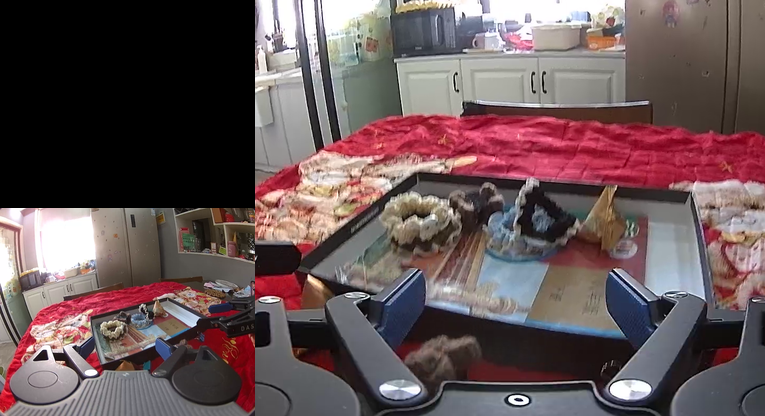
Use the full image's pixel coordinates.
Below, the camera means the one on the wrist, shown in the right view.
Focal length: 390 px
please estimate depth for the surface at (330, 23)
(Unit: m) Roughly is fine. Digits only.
1.82
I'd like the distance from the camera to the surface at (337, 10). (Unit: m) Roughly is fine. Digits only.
1.85
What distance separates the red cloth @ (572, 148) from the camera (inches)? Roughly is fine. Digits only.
24
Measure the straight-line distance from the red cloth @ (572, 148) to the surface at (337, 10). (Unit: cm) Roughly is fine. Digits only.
191
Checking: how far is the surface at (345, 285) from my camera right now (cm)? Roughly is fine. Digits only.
27
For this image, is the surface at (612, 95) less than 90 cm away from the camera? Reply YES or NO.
NO
